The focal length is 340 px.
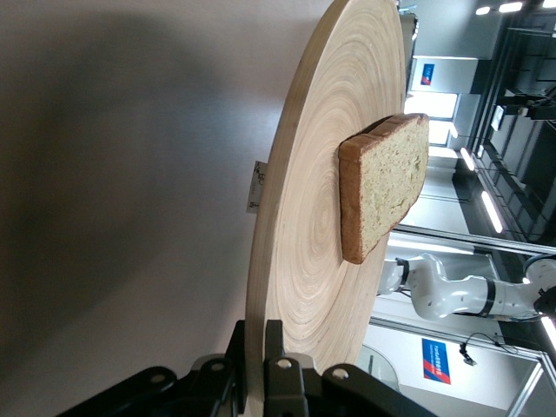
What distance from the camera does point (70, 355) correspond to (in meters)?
0.171

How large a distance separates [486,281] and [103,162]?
1.103m

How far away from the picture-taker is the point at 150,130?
0.675 ft

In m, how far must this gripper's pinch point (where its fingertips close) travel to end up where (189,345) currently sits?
0.159

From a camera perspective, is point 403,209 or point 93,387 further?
point 403,209

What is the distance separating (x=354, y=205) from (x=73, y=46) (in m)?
0.175

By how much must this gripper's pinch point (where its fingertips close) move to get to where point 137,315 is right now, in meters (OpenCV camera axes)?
(-0.083, 0.006, 0.055)

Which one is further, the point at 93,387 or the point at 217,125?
the point at 217,125

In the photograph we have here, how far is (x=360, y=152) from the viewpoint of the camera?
0.210 meters

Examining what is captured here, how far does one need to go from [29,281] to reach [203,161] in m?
0.153

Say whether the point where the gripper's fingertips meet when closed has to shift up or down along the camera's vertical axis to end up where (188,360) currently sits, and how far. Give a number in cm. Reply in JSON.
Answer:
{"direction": "down", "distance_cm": 6.9}

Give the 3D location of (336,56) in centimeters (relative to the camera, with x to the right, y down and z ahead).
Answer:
(2.9, -8.2, 17.5)

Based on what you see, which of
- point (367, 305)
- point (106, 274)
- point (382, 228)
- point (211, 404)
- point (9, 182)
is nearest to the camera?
point (211, 404)

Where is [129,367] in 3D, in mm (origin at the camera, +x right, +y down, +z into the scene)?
(-99, 101, 218)

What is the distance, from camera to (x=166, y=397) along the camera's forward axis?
10.6 centimetres

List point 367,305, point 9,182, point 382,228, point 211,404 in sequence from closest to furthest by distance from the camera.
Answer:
1. point 211,404
2. point 9,182
3. point 382,228
4. point 367,305

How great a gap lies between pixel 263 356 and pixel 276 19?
0.381 meters

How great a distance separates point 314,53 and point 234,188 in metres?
0.214

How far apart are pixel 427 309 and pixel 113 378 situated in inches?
35.32

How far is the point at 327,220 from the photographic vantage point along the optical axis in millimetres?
225

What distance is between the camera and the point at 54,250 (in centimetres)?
15.3

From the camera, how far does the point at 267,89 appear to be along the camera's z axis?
1.286 feet

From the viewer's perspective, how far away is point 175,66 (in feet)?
0.725

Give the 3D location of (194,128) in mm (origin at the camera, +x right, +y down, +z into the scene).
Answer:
(-65, -63, 253)

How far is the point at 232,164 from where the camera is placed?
32.5 centimetres

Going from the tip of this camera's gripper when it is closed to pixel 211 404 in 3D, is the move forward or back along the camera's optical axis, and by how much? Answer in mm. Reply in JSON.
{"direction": "back", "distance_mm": 74}
